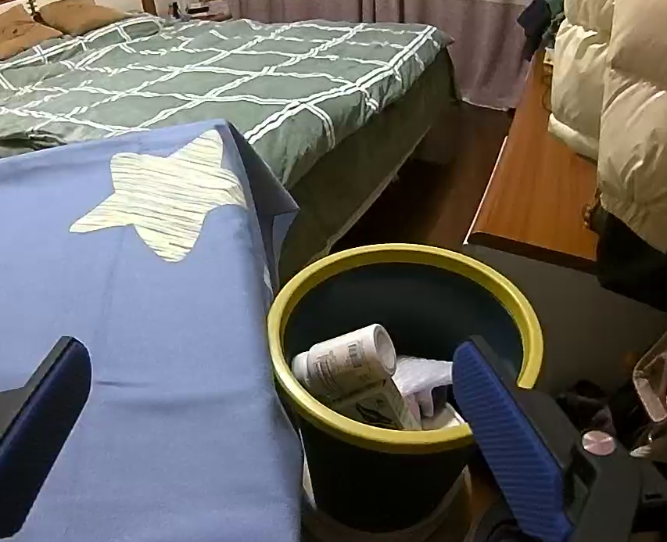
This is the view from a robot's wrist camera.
1. Looking at this photo, is the carton located at [371, 397] farther from the camera than the point at [500, 455]? (Y/N)
Y.
2. At what distance from the camera does the wooden desk located at [541, 179] appear in centimeters? Leave out the unit.
87.0
3. Out of the point at [539, 292] and the white bottle located at [348, 346], which is closer in?
white bottle located at [348, 346]
4. Who's closer to the camera, the point at [112, 299] or the point at [50, 138]?
point at [112, 299]
